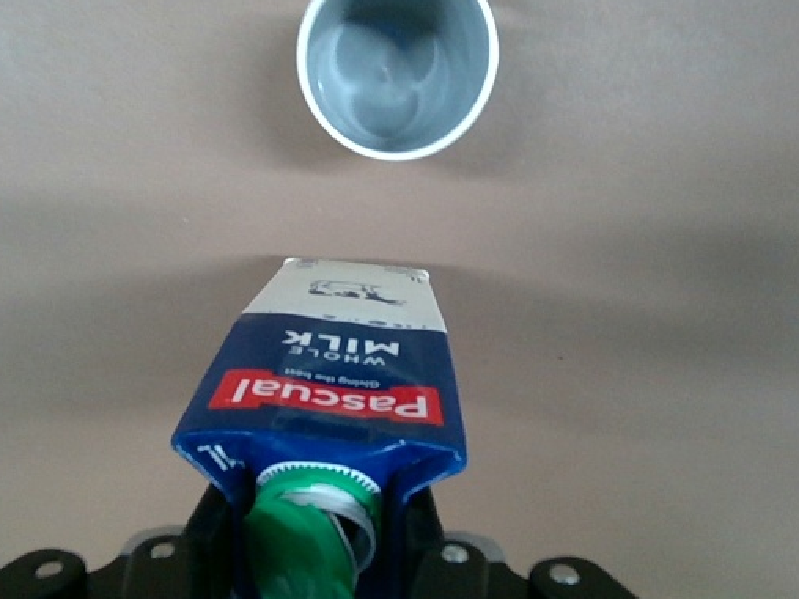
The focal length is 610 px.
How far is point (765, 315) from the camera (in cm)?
37.8
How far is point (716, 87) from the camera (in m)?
0.34
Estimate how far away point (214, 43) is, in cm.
33.2
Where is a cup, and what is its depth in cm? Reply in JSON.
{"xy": [398, 40], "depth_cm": 32.7}
